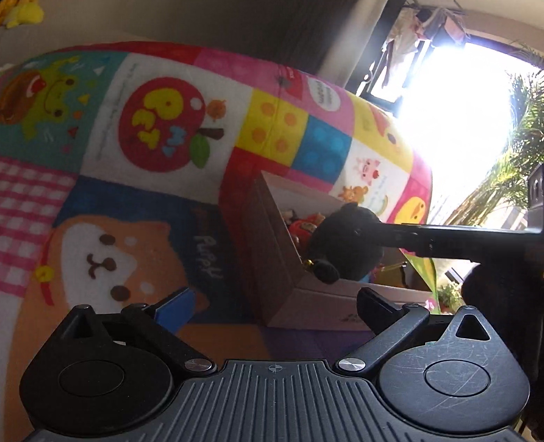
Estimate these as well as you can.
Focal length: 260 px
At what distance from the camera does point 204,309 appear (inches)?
8.0 in.
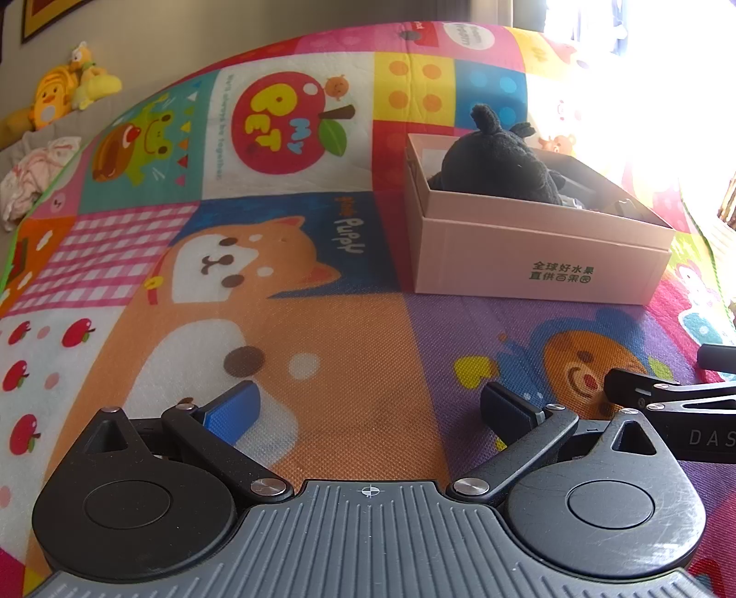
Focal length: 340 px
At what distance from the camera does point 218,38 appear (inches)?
33.1 in.
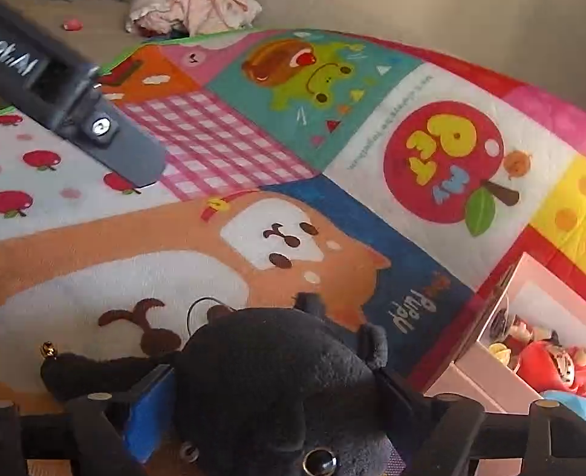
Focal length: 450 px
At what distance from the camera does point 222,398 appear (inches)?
4.5 in.
